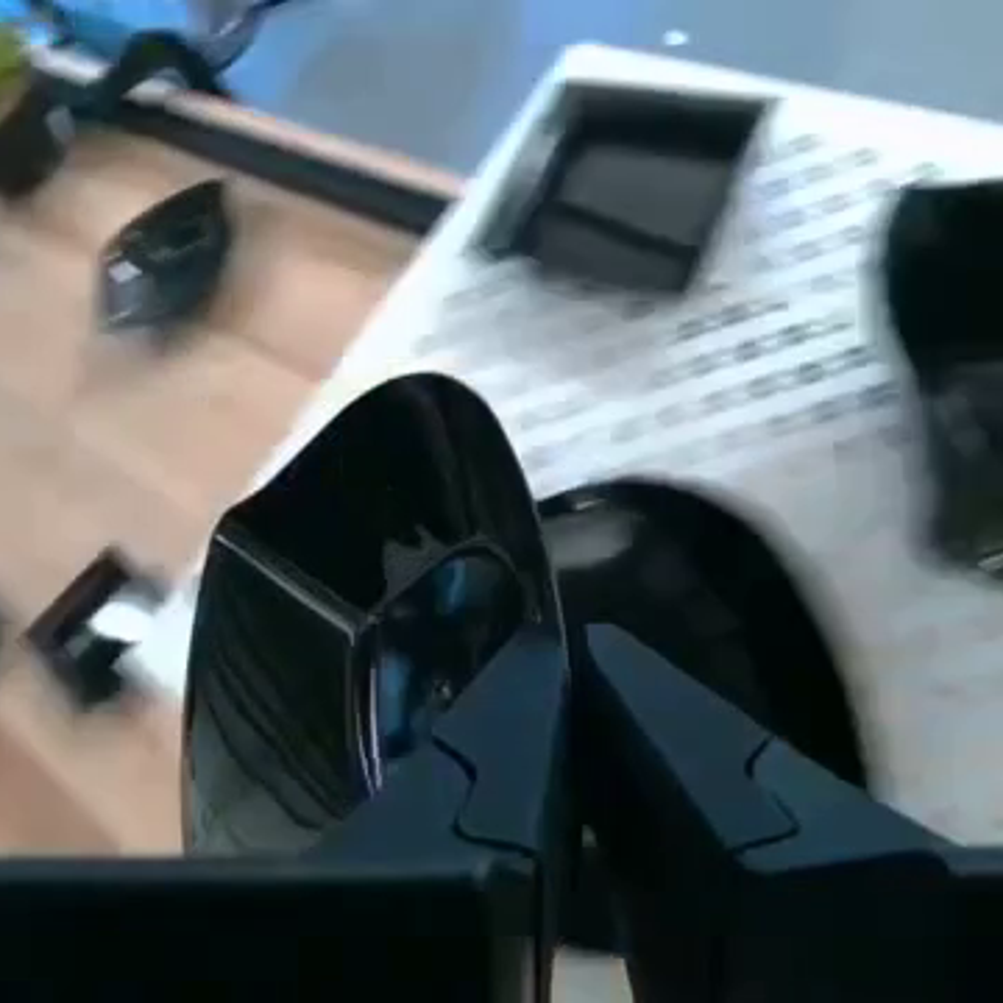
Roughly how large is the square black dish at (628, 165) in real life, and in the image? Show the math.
True size ~ 5.6 cm
Edges: (579, 276), (660, 90)
Apparent size = sqrt((660 - 579)**2 + (276 - 90)**2) = 203 px
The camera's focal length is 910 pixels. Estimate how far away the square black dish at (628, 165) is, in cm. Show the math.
Distance = focal length * true size / apparent size = 910 * 5.6 / 203 = 25.1 cm
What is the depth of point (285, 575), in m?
0.151
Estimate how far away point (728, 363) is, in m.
0.215
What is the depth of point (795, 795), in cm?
6.5
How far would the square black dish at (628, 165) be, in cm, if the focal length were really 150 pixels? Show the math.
Distance = focal length * true size / apparent size = 150 * 5.6 / 203 = 4.1 cm
